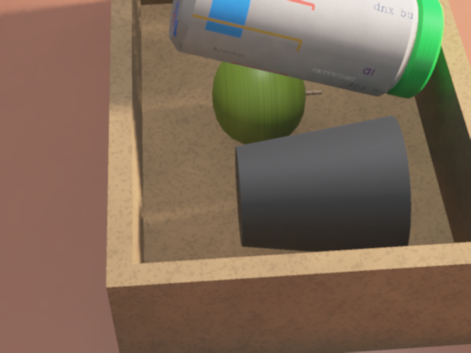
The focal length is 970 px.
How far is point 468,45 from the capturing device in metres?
0.659

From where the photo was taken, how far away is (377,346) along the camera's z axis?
504 mm

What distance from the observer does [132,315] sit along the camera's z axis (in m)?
0.464

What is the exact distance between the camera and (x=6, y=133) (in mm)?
611

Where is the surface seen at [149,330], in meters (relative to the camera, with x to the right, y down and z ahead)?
(-0.043, 0.076, 0.475)

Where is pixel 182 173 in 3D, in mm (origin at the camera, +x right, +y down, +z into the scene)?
(-32, -2, 583)

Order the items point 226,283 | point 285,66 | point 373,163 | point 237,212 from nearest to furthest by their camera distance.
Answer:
point 226,283, point 373,163, point 285,66, point 237,212

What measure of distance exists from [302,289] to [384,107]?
0.652 ft

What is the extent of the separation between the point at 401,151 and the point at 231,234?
0.381 ft

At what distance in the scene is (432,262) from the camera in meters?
0.451

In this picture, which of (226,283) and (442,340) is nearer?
(226,283)

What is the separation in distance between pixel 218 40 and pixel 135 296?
0.476 ft

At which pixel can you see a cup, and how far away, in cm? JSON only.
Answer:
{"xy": [326, 189], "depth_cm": 49.0}

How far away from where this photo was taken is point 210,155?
0.593 m

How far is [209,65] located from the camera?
0.644 meters

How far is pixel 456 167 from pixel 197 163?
0.156m

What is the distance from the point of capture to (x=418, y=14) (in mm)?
525

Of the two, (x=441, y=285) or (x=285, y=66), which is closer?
(x=441, y=285)
